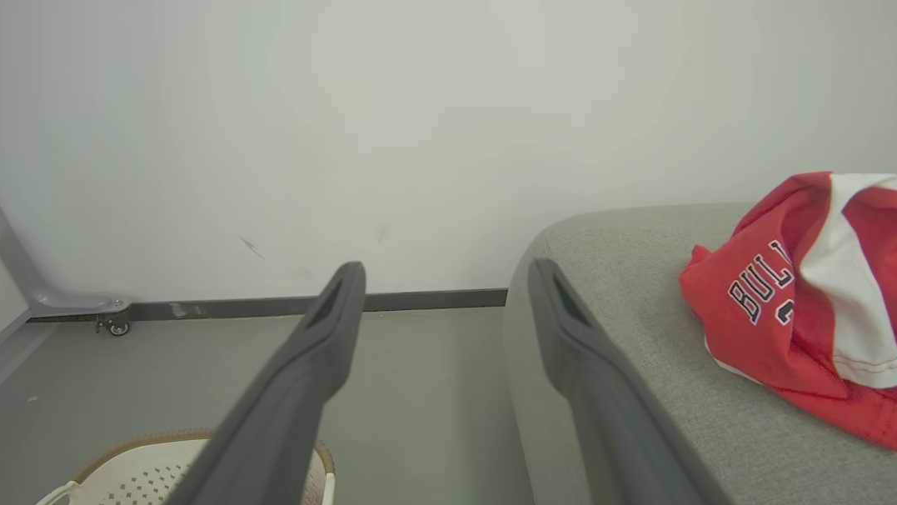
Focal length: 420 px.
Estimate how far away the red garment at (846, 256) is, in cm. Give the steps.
Physical size ≈ 12.9 cm
Edge pixels: (778, 393), (887, 175)
Apparent size = √((887 − 778)² + (393 − 175)²) = 244 px
Distance from the camera = focal length × physical size / apparent size = 420 × 12.9 / 244 = 22.2 cm
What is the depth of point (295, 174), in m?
0.750
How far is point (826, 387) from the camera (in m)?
0.225
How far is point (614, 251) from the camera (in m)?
0.416
